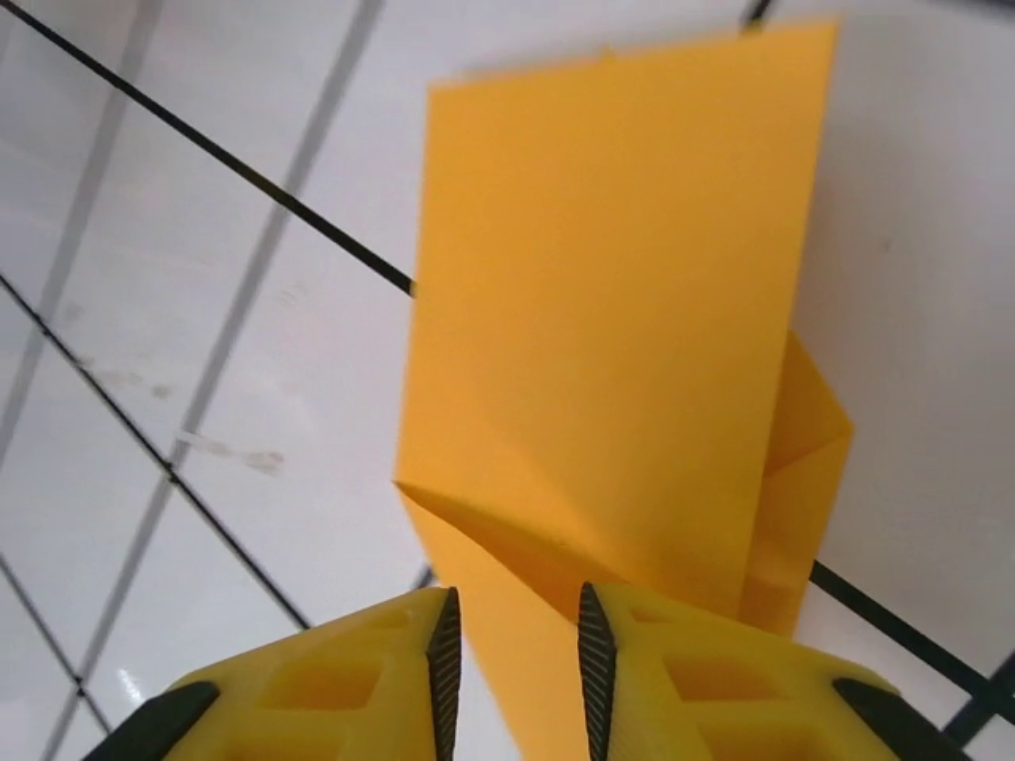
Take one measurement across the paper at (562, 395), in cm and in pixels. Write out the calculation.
Physical span ≈ 9.6 cm
Edges: (403, 402), (828, 386)
Span in the image = √((828 - 403)² + (402 - 386)²) = 425 px
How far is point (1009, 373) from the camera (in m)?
0.104
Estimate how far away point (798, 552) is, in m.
0.118
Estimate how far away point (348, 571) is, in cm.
17.3
